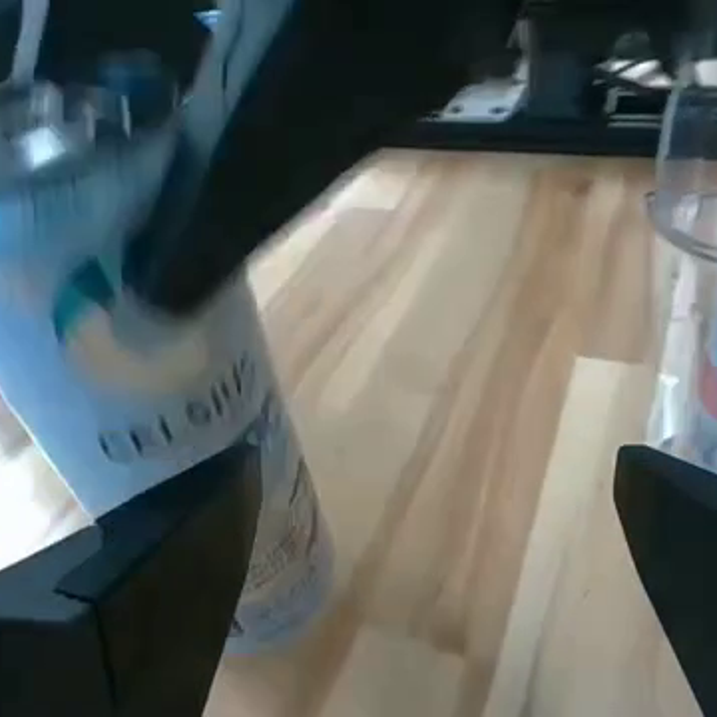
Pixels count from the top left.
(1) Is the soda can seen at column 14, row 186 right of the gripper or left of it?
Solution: For the soda can seen at column 14, row 186, it's left.
